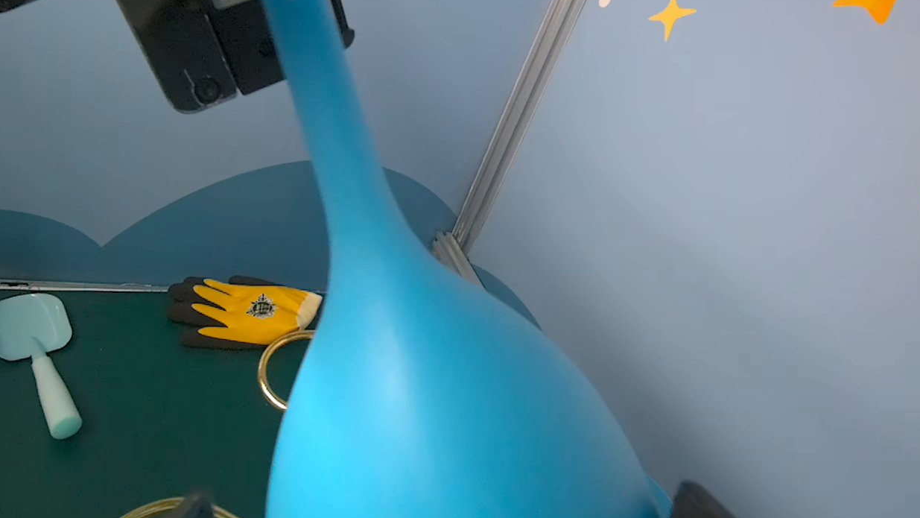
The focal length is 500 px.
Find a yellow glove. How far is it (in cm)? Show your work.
Location: (246, 311)
Edges: (245, 277), (245, 347)
Size in the image = 347 - 277 = 70 px
Real size ≈ 10.1 cm
Distance = focal length * real size / size in the image = 500 * 10.1 / 70 = 72.1 cm
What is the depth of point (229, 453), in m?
0.553
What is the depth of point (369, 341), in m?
0.078
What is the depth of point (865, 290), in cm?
42.2
